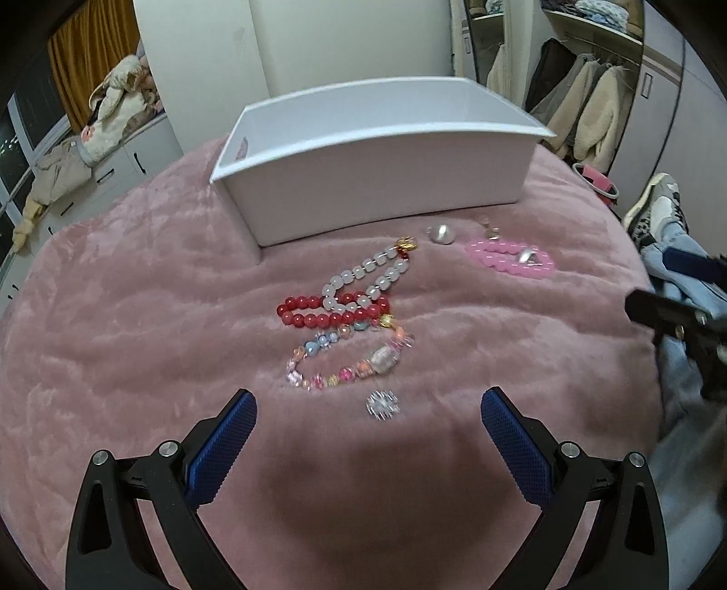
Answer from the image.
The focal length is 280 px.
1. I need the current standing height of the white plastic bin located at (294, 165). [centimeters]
Its top is 10.2 cm up.
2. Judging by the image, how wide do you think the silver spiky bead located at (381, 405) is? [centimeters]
About 2.0 cm, judging by the image.
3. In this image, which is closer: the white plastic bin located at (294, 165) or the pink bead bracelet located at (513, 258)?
Pretty sure it's the white plastic bin.
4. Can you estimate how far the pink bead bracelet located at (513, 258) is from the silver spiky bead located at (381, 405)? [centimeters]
approx 17.4 cm
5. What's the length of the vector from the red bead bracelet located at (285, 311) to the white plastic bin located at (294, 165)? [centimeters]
Looks like 11.1 cm.
